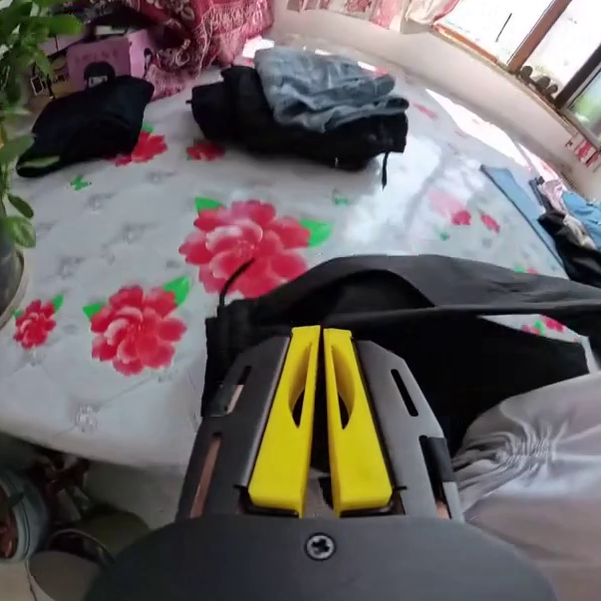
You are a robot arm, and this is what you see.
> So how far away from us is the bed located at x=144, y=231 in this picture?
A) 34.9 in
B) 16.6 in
B)
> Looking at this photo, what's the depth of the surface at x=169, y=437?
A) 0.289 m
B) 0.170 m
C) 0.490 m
A)
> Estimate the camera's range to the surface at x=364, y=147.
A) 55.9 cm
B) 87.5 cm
A)
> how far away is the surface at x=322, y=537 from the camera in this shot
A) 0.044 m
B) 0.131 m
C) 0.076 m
A)
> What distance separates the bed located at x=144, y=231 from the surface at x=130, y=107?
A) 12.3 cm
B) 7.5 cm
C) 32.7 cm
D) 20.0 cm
C)
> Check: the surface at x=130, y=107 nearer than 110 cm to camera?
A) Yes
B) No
A)
